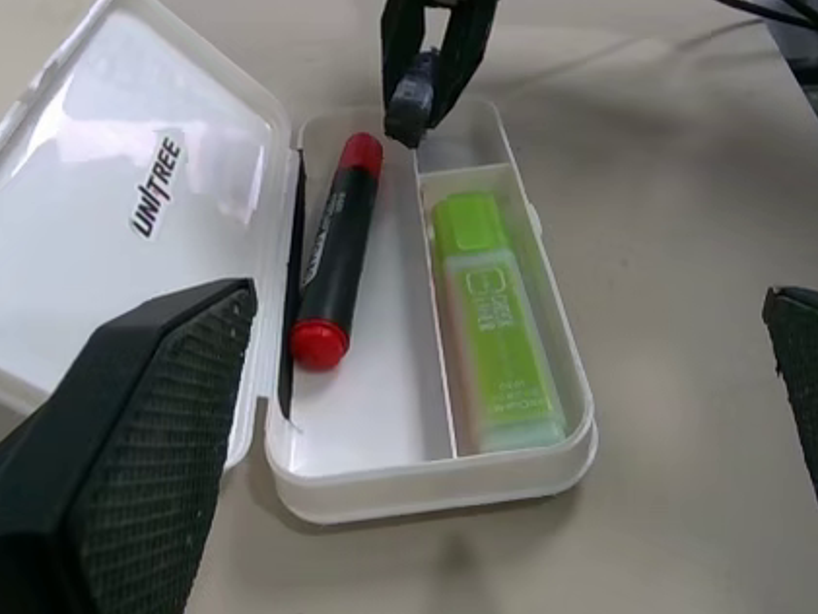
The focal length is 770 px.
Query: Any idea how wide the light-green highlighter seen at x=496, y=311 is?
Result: 28 mm
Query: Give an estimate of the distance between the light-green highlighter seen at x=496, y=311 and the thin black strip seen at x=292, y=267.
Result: 77 mm
